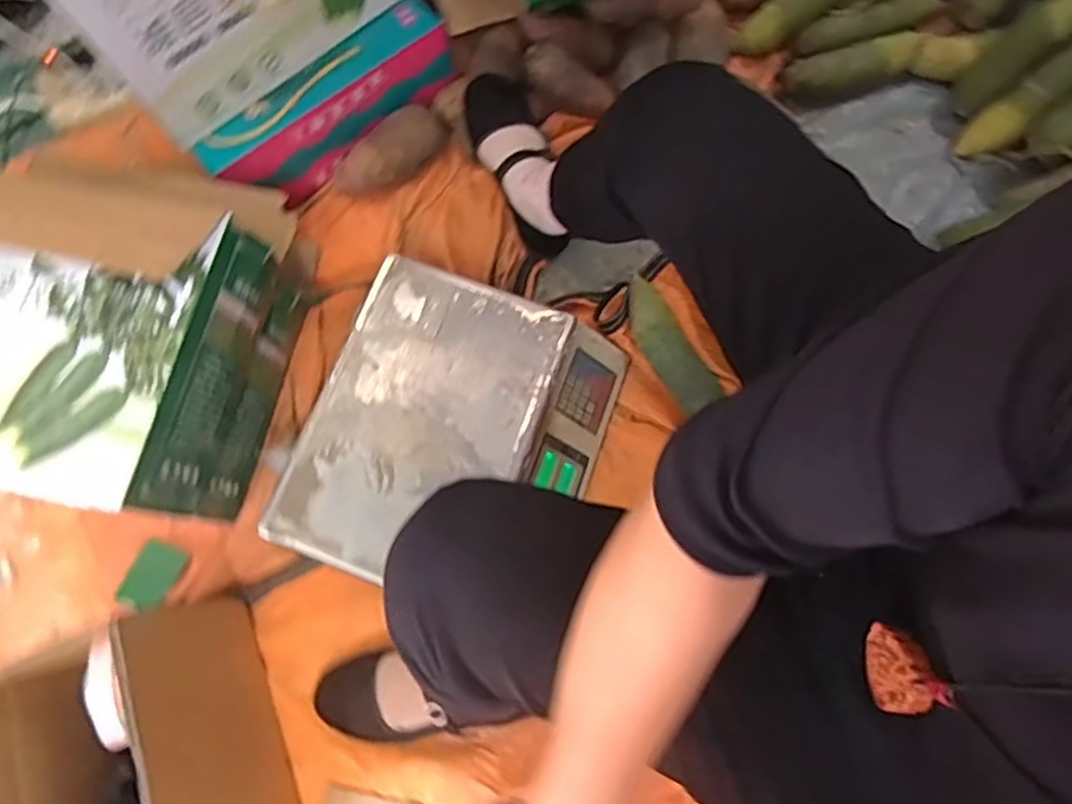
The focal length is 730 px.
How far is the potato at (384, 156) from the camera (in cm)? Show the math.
Opposite edges: (343, 195), (439, 114)
Real size ~ 16.0 cm
Size in the image = sqrt((439 - 343)**2 + (195 - 114)**2) = 126 px
Depth = focal length * real size / size in the image = 730 * 16.0 / 126 = 92.7 cm
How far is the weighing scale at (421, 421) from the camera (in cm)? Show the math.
Opposite edges: (501, 290), (376, 585)
Real size ~ 35.3 cm
Size in the image = sqrt((501 - 376)**2 + (585 - 290)**2) = 320 px
Depth = focal length * real size / size in the image = 730 * 35.3 / 320 = 80.5 cm
